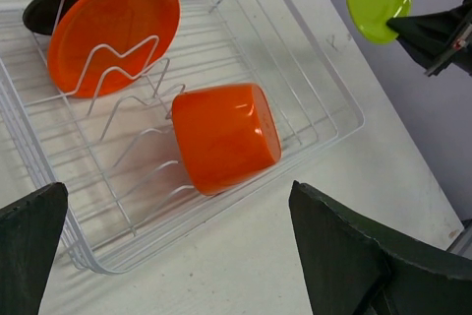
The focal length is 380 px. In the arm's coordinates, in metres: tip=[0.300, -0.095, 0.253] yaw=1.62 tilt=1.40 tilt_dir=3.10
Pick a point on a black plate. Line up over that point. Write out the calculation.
Black plate: pixel (38, 16)
Going straight down, the gripper lands at: (45, 298)
Offset right in the image ~ -0.067 m
Offset up in the image ~ 0.228 m
Image right, in the arm's axes = (cos(yaw), sin(yaw)) = (cos(1.62), sin(1.62)) = (-0.049, 0.999)
Image up, in the arm's axes = (-sin(yaw), cos(yaw)) = (-0.999, -0.049)
Move = offset right * image right + offset up * image up = -0.067 * (-0.049, 0.999) + 0.228 * (-0.999, -0.049) = (-0.224, -0.078) m
Goal = tip + move = (0.300, -0.095) + (-0.224, -0.078) = (0.076, -0.173) m
Length of the move = sqrt((-0.224)**2 + (-0.078)**2) = 0.237 m
Lined up to begin with (within 0.02 m)? 0.237 >= 0.02, so no
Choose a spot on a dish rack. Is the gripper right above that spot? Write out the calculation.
Dish rack: pixel (108, 146)
Going straight down, the gripper lands at: (45, 298)
Offset right in the image ~ 0.036 m
Offset up in the image ~ 0.158 m
Image right, in the arm's axes = (cos(yaw), sin(yaw)) = (cos(1.62), sin(1.62)) = (-0.049, 0.999)
Image up, in the arm's axes = (-sin(yaw), cos(yaw)) = (-0.999, -0.049)
Move = offset right * image right + offset up * image up = 0.036 * (-0.049, 0.999) + 0.158 * (-0.999, -0.049) = (-0.160, 0.028) m
Goal = tip + move = (0.300, -0.095) + (-0.160, 0.028) = (0.140, -0.067) m
Length of the move = sqrt((-0.160)**2 + 0.028**2) = 0.162 m
Lined up (within 0.02 m)? 0.162 >= 0.02, so no
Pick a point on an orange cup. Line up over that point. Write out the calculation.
Orange cup: pixel (224, 127)
Going straight down, the gripper lands at: (45, 298)
Offset right in the image ~ 0.107 m
Offset up in the image ~ 0.138 m
Image right, in the arm's axes = (cos(yaw), sin(yaw)) = (cos(1.62), sin(1.62)) = (-0.049, 0.999)
Image up, in the arm's axes = (-sin(yaw), cos(yaw)) = (-0.999, -0.049)
Move = offset right * image right + offset up * image up = 0.107 * (-0.049, 0.999) + 0.138 * (-0.999, -0.049) = (-0.143, 0.100) m
Goal = tip + move = (0.300, -0.095) + (-0.143, 0.100) = (0.157, 0.005) m
Length of the move = sqrt((-0.143)**2 + 0.100**2) = 0.174 m
Lined up to begin with (within 0.02 m)? 0.174 >= 0.02, so no
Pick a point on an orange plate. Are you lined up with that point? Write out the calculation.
Orange plate: pixel (133, 8)
Going straight down, the gripper lands at: (45, 298)
Offset right in the image ~ 0.010 m
Offset up in the image ~ 0.246 m
Image right, in the arm's axes = (cos(yaw), sin(yaw)) = (cos(1.62), sin(1.62)) = (-0.049, 0.999)
Image up, in the arm's axes = (-sin(yaw), cos(yaw)) = (-0.999, -0.049)
Move = offset right * image right + offset up * image up = 0.010 * (-0.049, 0.999) + 0.246 * (-0.999, -0.049) = (-0.246, -0.002) m
Goal = tip + move = (0.300, -0.095) + (-0.246, -0.002) = (0.054, -0.097) m
Length of the move = sqrt((-0.246)**2 + (-0.002)**2) = 0.246 m
Lined up (within 0.02 m)? 0.246 >= 0.02, so no
